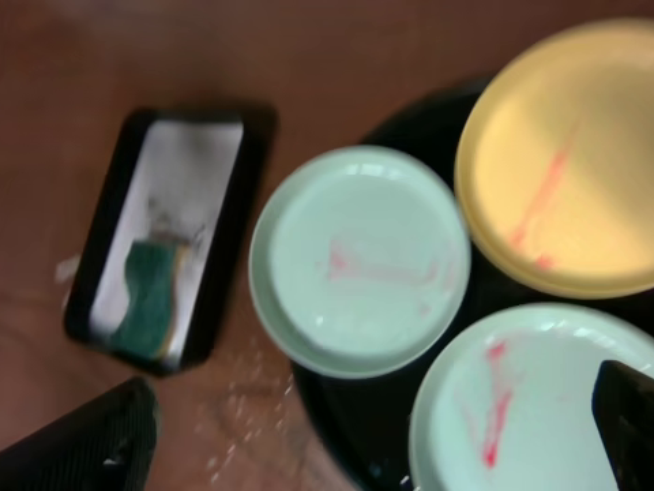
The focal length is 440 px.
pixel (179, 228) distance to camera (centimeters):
49.1
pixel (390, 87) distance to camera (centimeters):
41.0
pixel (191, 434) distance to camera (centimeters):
44.7
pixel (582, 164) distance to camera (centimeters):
29.7
